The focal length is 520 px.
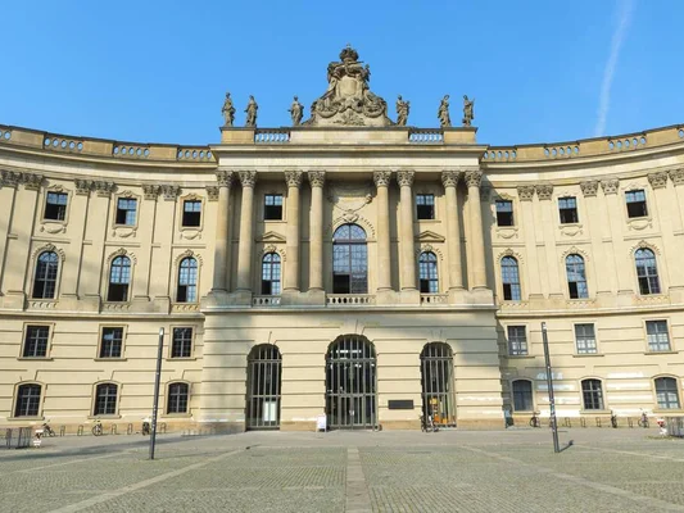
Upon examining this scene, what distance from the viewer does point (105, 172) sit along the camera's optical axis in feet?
127

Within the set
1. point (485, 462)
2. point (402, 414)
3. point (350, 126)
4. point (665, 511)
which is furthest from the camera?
point (350, 126)

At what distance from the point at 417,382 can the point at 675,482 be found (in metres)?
21.2

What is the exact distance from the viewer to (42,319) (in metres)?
35.0

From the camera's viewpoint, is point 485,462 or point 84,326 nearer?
point 485,462

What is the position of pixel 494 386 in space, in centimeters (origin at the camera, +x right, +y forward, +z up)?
(971, 3296, -828)

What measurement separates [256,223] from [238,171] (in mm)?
3903

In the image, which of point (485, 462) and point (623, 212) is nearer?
point (485, 462)

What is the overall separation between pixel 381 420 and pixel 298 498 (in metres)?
22.2

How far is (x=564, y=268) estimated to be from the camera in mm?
37967

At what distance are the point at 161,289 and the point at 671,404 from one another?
35.6 meters

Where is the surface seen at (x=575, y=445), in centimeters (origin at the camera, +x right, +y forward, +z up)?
(994, 2202, -805)

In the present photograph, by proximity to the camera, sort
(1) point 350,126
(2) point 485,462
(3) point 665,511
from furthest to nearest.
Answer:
(1) point 350,126
(2) point 485,462
(3) point 665,511

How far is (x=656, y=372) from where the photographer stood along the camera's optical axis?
3459cm

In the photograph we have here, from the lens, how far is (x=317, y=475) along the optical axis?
46.9 feet

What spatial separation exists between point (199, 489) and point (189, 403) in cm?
2479

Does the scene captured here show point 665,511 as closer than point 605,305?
Yes

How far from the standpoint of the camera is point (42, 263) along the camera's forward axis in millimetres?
36256

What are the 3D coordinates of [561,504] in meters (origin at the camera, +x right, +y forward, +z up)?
(4.13, 9.73, -4.67)

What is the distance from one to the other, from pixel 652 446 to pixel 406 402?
14.5m

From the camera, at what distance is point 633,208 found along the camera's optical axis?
38.0 metres

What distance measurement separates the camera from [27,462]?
19.0 m

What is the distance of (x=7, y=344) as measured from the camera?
34115 millimetres
